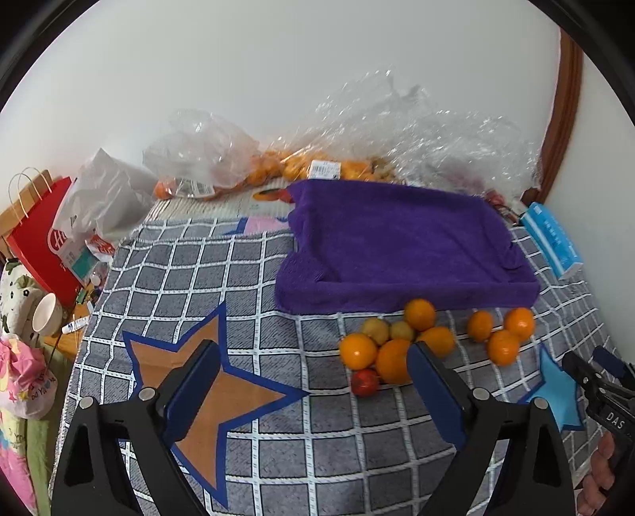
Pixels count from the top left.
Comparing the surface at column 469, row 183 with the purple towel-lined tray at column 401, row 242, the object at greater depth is the surface at column 469, row 183.
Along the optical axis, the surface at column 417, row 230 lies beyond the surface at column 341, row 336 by 107 mm.
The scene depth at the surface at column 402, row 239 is 317 mm.
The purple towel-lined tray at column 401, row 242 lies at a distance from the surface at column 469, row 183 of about 218 mm.
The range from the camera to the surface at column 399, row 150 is 372 mm.
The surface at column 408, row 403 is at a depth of 181 mm.
